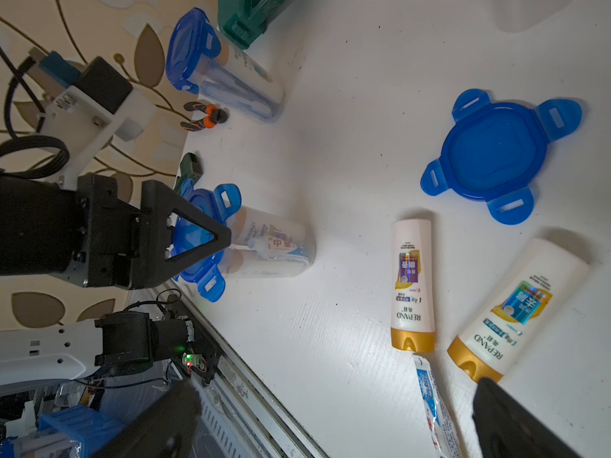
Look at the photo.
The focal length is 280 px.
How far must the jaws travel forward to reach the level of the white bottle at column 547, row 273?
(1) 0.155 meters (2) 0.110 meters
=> 2
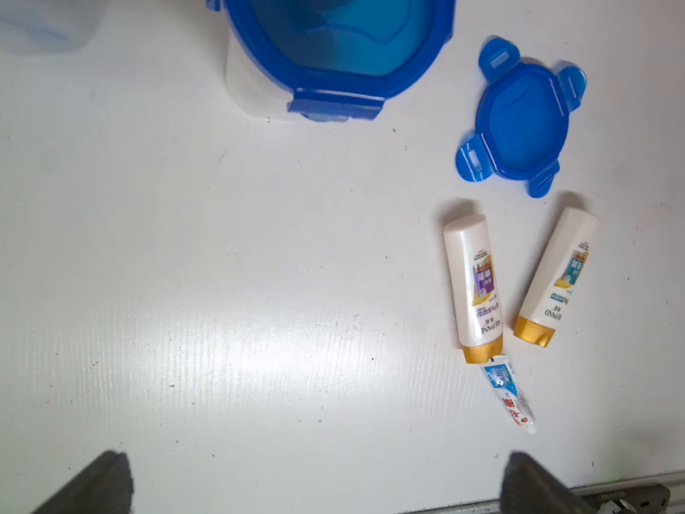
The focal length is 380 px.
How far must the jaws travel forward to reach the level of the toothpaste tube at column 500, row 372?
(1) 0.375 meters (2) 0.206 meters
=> 2
